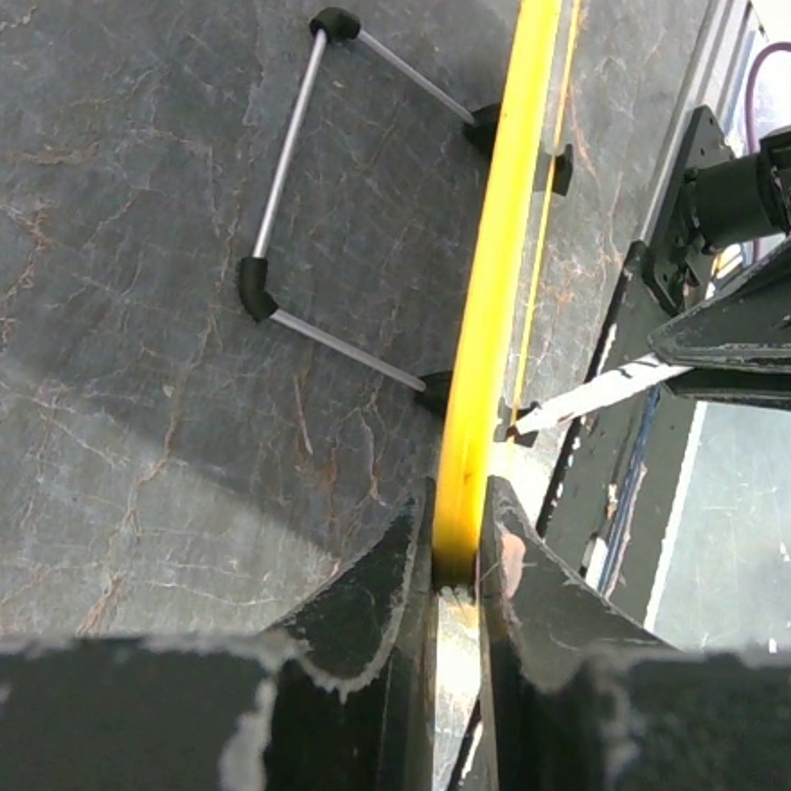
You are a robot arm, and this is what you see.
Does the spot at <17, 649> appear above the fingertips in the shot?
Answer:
no
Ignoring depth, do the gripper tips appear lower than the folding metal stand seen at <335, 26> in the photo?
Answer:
yes
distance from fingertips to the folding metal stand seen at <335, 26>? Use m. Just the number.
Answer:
0.284
